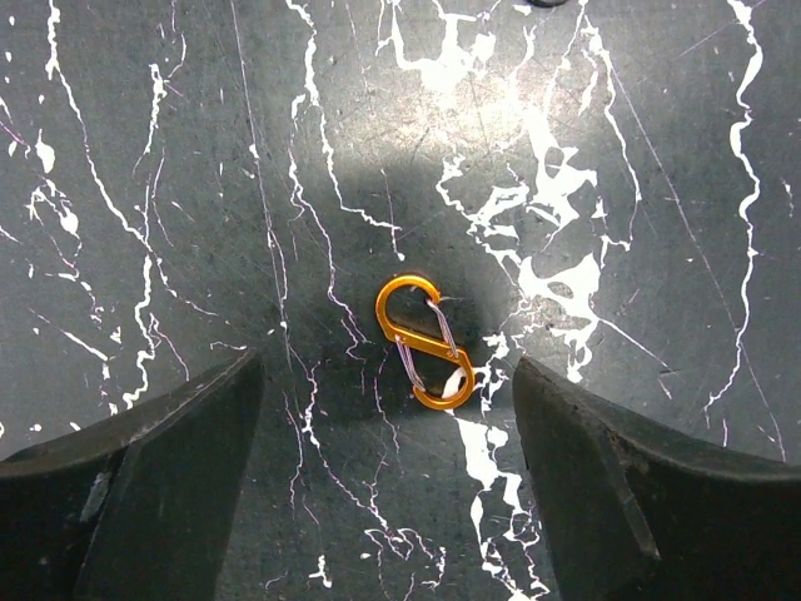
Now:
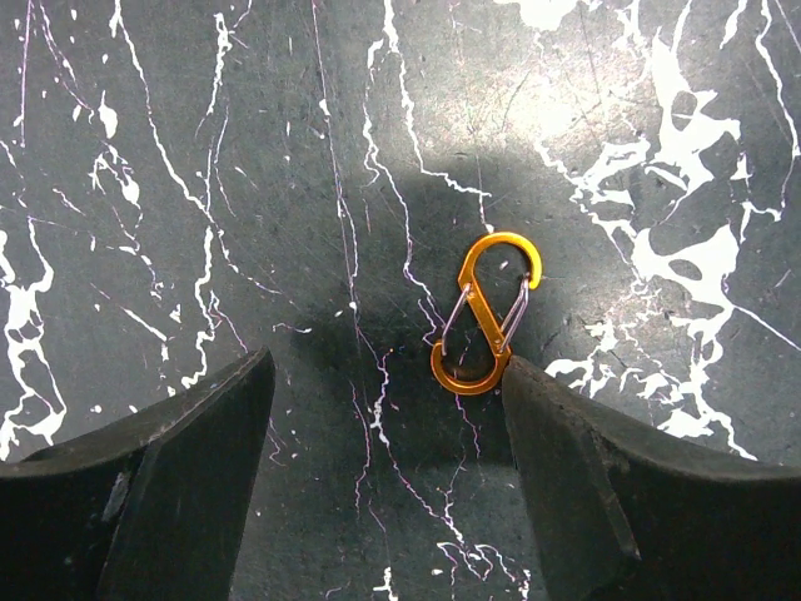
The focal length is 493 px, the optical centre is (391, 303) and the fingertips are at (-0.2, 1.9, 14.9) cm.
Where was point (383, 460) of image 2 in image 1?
[314, 459]
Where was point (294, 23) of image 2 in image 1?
[224, 76]
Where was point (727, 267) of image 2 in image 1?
[592, 287]
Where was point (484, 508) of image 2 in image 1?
[405, 497]
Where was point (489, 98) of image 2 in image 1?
[398, 147]
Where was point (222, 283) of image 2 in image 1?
[161, 306]
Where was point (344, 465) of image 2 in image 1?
[280, 466]
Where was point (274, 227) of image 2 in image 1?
[210, 255]
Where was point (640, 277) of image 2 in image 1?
[525, 296]
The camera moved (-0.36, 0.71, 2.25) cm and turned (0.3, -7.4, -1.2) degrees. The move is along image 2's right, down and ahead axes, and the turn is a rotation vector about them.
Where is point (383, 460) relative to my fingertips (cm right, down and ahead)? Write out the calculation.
In image 1: (314, 459)
Lens distortion: small
Corrected for the turn = (314, 459) rotated by (-0.3, 7.4, 1.2) degrees = (375, 459)
Shift in x = 375 - 383 = -8 px, too small to triangulate
Depth by eye ~ 16.6 cm
Right of the camera = (x - centre x) * depth / focal length = (383 - 391) * 16.6 / 493 = -0.3 cm
Down from the camera = (y - centre y) * depth / focal length = (460 - 303) * 16.6 / 493 = 5.3 cm
From the fingertips = (right, down, depth) - fingertips = (-0.3, 5.3, 16.6) - (-0.2, 1.9, 14.9) = (-0.1, 3.4, 1.7) cm
Between the fingers? no
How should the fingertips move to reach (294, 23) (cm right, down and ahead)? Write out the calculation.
In image 1: (224, 76)
Lens distortion: small
Corrected for the turn = (224, 76) rotated by (-0.3, 7.4, 1.2) degrees = (297, 84)
Shift in y = 84 - 23 = 61 px
Pixels from centre = 84 - 303 = -219 px
Depth = (focal length * move down - pixels from centre * move ahead) / shift = (493 * 0.71 - (-219) * 2.25) / 61 = (350.03 - (-492.75)) / 61 = 842.78 / 61 = 13.8 cm
Right of the camera ~ -2.7 cm
Down from the camera ~ -8.0 cm
From the fingertips = (right, down, depth) - fingertips = (-2.7, -8.0, 13.8) - (-0.2, 1.9, 14.9) = (-2.5, -9.9, -1.1) cm
Between the fingers? no
